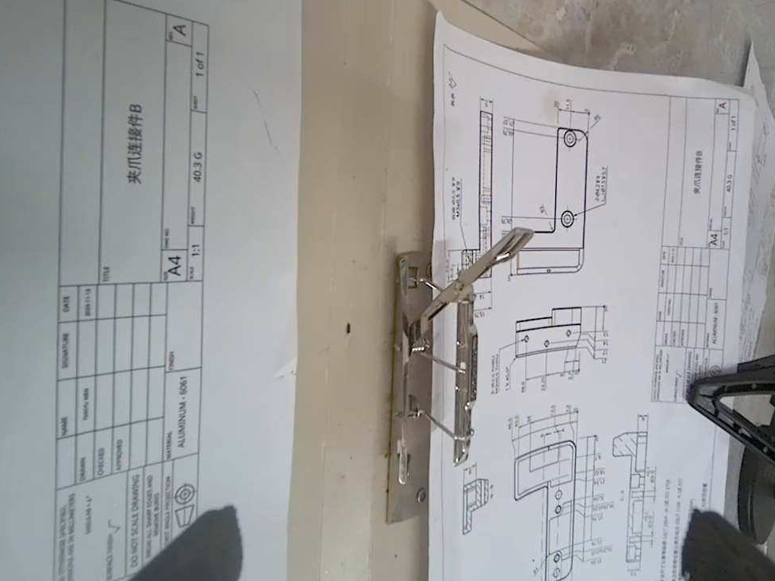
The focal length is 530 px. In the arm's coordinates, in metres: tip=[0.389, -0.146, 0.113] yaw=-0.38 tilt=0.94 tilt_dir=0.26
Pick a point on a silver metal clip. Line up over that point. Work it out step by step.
Silver metal clip: at (419, 305)
Where the gripper would land: (210, 418)
Error right in the image ≈ 0.082 m
Error up in the image ≈ 0.025 m
Image right, in the arm's axes = (cos(yaw), sin(yaw)) = (cos(-0.38), sin(-0.38)) = (0.929, -0.371)
Image up, in the arm's axes = (-sin(yaw), cos(yaw)) = (0.371, 0.929)
Move = error right · image right + error up · image up = 0.082 · (0.929, -0.371) + 0.025 · (0.371, 0.929) = (0.085, -0.007) m
Goal = tip + move = (0.389, -0.146) + (0.085, -0.007) = (0.474, -0.153) m
Length of the move = √(0.085² + (-0.007)²) = 0.085 m
Already lined up (within 0.02 m)? 0.085 ≥ 0.02, so no
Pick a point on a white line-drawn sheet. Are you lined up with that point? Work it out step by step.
White line-drawn sheet: at (610, 162)
Where the gripper would land: (210, 418)
Error right in the image ≈ 0.226 m
Error up in the image ≈ 0.096 m
Image right, in the arm's axes = (cos(yaw), sin(yaw)) = (cos(-0.38), sin(-0.38)) = (0.929, -0.371)
Image up, in the arm's axes = (-sin(yaw), cos(yaw)) = (0.371, 0.929)
Move = error right · image right + error up · image up = 0.226 · (0.929, -0.371) + 0.096 · (0.371, 0.929) = (0.246, 0.005) m
Goal = tip + move = (0.389, -0.146) + (0.246, 0.005) = (0.635, -0.141) m
Length of the move = √(0.246² + 0.005²) = 0.246 m
Lined up (within 0.02 m)? 0.246 ≥ 0.02, so no
